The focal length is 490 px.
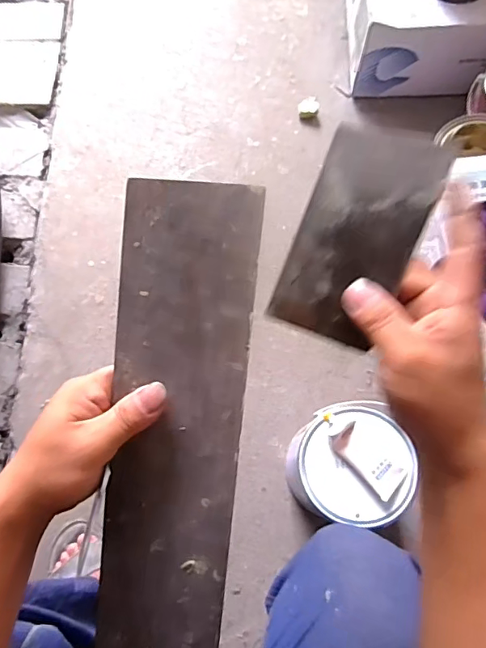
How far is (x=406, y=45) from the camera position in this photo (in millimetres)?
905

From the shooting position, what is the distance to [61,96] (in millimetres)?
1048

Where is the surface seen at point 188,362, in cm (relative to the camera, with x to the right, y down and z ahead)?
(-3.7, 2.5, 32.4)

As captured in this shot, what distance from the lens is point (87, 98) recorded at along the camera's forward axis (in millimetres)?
1039

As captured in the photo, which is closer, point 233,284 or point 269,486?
point 233,284

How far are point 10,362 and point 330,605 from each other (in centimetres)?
68.8

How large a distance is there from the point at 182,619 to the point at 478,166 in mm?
643

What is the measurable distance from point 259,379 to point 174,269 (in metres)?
0.532

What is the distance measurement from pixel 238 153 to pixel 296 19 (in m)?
0.364

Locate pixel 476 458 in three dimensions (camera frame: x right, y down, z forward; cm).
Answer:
(13.3, 7.7, 28.8)

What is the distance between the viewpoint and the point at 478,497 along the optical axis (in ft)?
0.950

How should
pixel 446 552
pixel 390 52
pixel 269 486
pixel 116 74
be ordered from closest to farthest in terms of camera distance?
1. pixel 446 552
2. pixel 269 486
3. pixel 390 52
4. pixel 116 74

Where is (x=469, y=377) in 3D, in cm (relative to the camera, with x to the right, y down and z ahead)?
(12.7, 3.0, 28.5)

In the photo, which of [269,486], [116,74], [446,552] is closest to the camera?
[446,552]

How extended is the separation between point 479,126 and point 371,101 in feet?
0.948

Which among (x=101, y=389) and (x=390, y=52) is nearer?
(x=101, y=389)

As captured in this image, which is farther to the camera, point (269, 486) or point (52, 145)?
point (52, 145)

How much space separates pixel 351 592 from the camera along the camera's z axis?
0.478 m

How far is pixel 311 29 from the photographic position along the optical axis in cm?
109.5

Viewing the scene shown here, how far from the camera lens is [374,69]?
969 millimetres

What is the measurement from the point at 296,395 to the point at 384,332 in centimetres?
55.0

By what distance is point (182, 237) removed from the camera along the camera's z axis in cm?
31.7

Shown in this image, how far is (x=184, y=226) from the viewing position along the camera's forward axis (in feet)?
1.038
